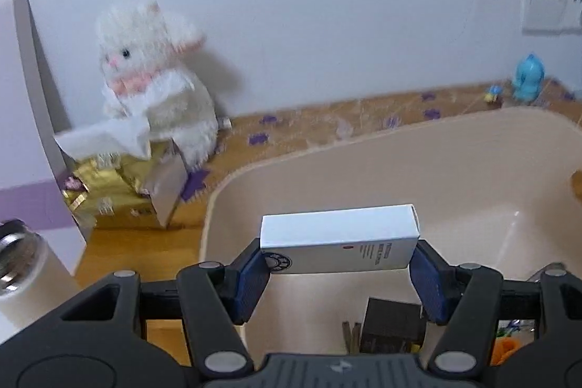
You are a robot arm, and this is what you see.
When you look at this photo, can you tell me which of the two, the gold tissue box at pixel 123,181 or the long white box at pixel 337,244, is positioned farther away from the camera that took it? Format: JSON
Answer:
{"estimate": "gold tissue box"}
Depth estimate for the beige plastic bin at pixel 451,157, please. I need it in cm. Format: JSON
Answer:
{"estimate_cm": 32.5}
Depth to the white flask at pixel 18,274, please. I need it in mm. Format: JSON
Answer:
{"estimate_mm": 175}
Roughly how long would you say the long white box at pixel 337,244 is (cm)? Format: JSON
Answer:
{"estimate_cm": 5.6}
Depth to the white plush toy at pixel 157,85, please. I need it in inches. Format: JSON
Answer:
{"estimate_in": 16.9}
